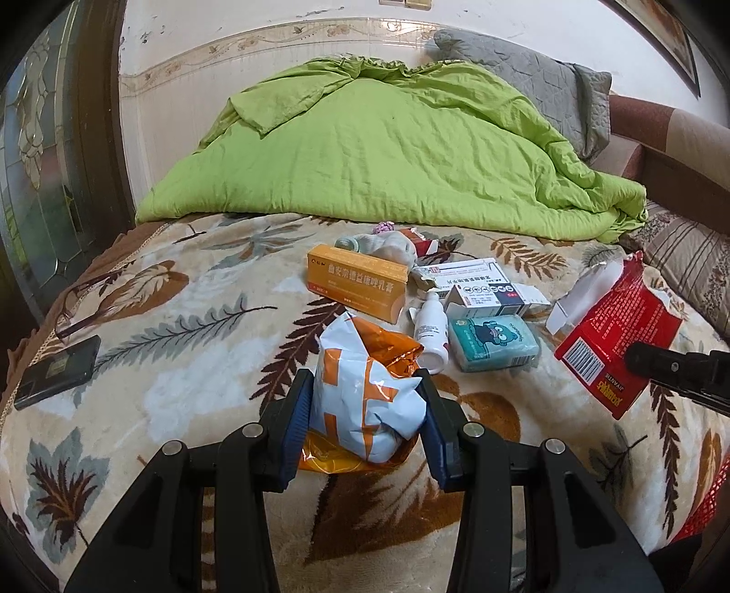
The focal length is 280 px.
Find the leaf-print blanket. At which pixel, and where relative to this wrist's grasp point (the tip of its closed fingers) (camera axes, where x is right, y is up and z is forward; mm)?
[183, 328], offset (-188, 9, 120)

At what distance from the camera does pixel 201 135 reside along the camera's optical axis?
736 millimetres

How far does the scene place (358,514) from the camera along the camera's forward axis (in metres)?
0.123

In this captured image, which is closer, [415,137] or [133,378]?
[133,378]

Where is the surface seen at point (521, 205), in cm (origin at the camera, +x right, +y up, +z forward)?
(32.5, 20.3, 48.8)

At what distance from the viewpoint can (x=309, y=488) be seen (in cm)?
13.5

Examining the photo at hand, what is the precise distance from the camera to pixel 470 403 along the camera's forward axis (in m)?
0.191

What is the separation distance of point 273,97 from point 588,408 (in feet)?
2.513

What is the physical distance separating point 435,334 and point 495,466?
0.160m

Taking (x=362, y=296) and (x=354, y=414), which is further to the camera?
(x=362, y=296)

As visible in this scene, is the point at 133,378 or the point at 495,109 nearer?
the point at 133,378

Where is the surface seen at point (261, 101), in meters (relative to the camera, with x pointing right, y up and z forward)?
(-0.239, 0.476, 0.501)

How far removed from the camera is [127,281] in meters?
0.312

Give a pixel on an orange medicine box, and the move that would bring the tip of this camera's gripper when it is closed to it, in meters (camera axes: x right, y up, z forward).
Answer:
(358, 287), offset (-0.005, 0.050, 0.140)

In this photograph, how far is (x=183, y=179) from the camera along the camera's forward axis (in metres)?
0.472

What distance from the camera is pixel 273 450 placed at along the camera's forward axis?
2.72 inches

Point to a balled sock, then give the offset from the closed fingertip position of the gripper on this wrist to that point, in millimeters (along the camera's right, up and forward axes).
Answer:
(388, 245), offset (24, 93, 142)

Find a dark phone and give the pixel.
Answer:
[58, 372]

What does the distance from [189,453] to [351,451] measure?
0.190 feet

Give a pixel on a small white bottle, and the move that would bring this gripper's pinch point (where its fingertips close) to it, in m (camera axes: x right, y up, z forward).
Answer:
(432, 333), offset (0.055, 0.011, 0.088)

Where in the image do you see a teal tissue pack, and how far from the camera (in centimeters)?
(492, 342), 21.9 centimeters

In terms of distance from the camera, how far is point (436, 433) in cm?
7.9

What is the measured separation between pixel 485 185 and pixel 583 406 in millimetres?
484
